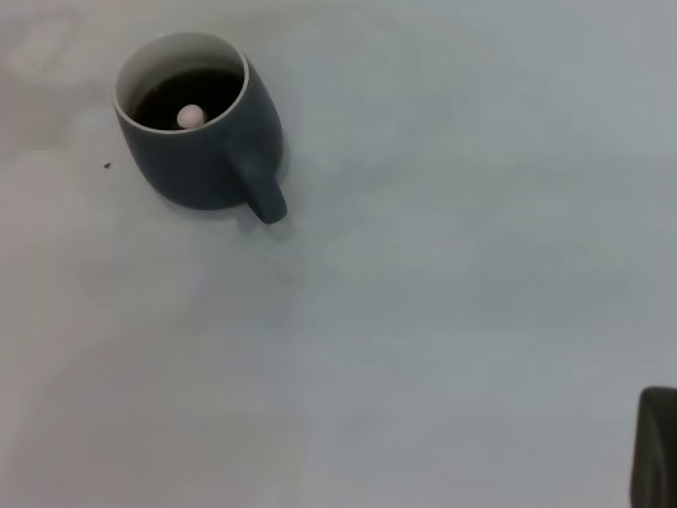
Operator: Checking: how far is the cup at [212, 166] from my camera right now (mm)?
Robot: About 511 mm from the camera.
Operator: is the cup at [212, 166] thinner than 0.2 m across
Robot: yes
